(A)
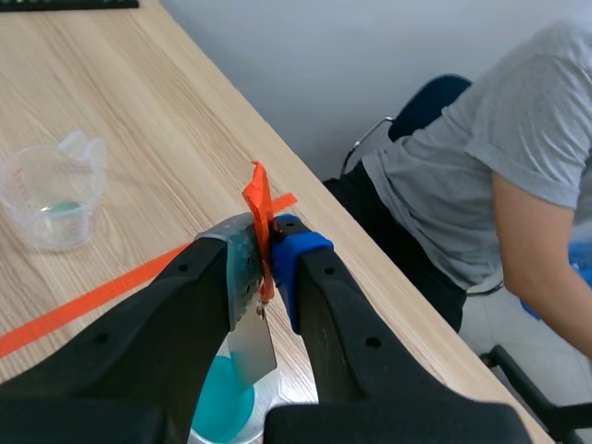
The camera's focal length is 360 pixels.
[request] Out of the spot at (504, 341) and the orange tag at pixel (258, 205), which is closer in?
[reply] the orange tag at pixel (258, 205)
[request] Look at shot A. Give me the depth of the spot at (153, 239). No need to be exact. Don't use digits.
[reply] four hundred forty-eight millimetres
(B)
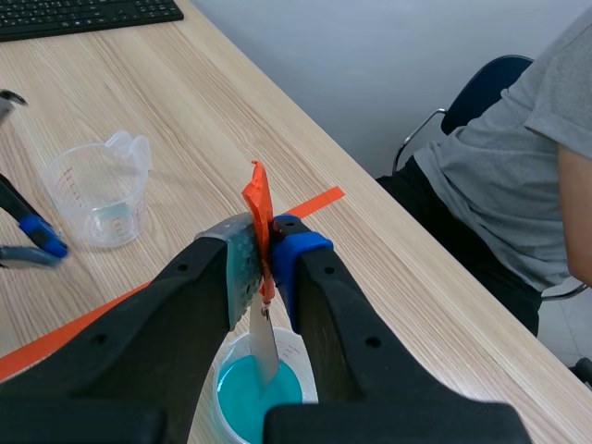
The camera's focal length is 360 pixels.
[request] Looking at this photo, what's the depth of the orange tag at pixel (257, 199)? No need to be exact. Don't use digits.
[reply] one hundred seventeen millimetres
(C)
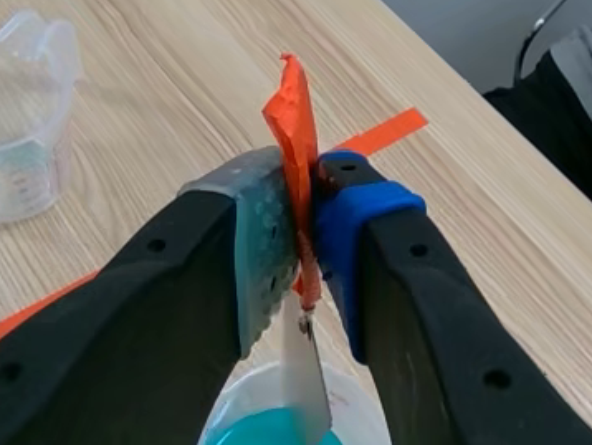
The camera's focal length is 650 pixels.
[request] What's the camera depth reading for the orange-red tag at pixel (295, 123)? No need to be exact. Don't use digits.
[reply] one hundred sixteen millimetres
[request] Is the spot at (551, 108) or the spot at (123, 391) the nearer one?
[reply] the spot at (123, 391)
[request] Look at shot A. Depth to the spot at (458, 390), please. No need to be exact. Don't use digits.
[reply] four hundred eighty millimetres
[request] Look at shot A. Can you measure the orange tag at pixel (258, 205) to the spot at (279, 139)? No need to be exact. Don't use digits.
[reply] five hundred twenty-three millimetres
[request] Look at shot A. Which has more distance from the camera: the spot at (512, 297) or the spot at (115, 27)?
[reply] the spot at (512, 297)
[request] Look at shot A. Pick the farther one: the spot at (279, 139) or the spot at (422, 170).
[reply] the spot at (422, 170)
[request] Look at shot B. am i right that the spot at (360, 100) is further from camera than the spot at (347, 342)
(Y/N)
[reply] Y
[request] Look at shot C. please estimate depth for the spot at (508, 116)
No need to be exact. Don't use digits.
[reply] seven hundred eighty-seven millimetres
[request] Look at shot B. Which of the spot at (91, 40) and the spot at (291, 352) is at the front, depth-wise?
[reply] the spot at (291, 352)
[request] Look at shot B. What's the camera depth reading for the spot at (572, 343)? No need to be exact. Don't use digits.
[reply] one thousand two hundred ninety-eight millimetres
